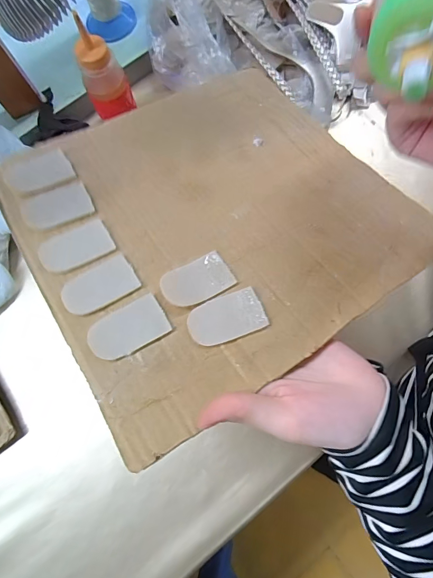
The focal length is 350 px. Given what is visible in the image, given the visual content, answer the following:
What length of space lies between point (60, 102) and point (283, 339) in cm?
44.4

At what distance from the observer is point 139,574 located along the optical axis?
0.351 m

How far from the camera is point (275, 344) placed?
9.09 inches

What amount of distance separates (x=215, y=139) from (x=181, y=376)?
208 millimetres

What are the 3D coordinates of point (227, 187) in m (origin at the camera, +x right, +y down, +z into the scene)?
(0.009, -0.085, 0.296)

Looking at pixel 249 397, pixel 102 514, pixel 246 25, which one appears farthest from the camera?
pixel 246 25

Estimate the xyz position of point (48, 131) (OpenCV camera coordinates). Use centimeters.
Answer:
(-21.5, -20.2, 45.6)

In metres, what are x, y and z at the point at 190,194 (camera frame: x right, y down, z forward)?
(-0.022, -0.078, 0.293)

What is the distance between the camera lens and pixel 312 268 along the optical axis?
10.28 inches

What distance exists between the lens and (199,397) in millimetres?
218

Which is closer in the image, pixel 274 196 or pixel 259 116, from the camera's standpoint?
pixel 274 196

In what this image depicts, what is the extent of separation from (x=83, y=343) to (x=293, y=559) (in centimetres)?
103.9

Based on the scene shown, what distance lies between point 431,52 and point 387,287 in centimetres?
14.7

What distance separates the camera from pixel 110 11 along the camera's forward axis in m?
0.474

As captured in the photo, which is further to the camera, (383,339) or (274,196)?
(383,339)

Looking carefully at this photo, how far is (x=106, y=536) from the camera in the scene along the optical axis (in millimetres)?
365

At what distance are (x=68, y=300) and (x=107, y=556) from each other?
28.6 cm

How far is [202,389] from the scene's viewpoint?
0.724ft

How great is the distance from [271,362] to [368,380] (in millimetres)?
65

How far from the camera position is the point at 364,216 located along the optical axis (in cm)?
28.4

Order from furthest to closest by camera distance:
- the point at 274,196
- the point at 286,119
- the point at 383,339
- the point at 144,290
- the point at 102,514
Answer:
the point at 383,339 → the point at 102,514 → the point at 286,119 → the point at 274,196 → the point at 144,290

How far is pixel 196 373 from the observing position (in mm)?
227
